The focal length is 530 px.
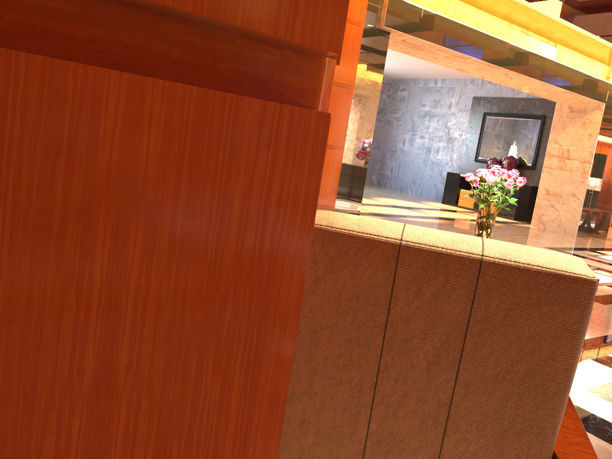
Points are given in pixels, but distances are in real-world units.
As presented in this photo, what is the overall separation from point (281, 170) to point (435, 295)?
624mm

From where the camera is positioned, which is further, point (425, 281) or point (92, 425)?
point (425, 281)

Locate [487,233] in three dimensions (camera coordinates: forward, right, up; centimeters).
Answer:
(343, 118, -16)

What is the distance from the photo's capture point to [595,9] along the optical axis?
22.5 feet

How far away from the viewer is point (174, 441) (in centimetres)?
43

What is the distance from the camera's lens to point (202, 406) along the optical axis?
0.44m

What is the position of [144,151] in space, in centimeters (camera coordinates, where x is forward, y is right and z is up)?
(37, -11, 4)

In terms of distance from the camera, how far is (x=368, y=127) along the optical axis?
7.29 m

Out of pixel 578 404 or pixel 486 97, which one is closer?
pixel 578 404

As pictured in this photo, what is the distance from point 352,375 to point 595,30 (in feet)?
26.9

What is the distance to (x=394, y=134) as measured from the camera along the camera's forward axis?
16858 mm

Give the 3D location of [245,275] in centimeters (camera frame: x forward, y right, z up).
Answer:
(44, -5, -6)

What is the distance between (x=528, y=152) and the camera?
42.7 feet

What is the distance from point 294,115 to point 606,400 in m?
3.03

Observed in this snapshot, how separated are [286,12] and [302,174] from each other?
0.43ft

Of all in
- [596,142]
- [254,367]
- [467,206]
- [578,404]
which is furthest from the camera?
[467,206]

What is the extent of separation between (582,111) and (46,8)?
12.3 metres

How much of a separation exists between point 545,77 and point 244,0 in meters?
10.1

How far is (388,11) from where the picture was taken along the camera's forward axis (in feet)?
22.9

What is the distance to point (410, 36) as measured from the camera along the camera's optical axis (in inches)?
288

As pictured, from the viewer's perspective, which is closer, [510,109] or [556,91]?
[556,91]

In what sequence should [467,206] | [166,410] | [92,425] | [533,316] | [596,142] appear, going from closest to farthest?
[92,425]
[166,410]
[533,316]
[596,142]
[467,206]

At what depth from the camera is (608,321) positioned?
4410 millimetres
